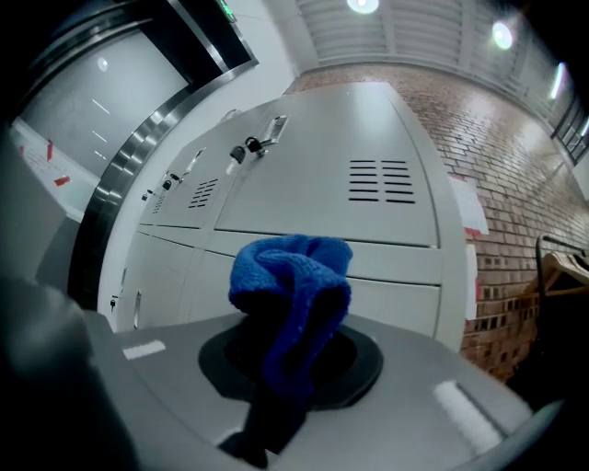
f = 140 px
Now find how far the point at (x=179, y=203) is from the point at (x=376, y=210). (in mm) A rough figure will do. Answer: approx. 377 mm
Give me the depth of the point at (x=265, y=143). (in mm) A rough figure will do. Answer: approx. 220 mm
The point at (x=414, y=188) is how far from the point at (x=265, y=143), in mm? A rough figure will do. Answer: approx. 236 mm
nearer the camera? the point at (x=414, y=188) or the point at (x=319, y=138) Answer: the point at (x=414, y=188)
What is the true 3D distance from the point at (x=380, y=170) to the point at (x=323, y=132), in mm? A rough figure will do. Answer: approx. 113 mm
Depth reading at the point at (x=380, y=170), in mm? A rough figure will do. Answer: approx. 129 mm
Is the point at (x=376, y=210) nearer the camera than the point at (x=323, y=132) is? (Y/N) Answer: Y
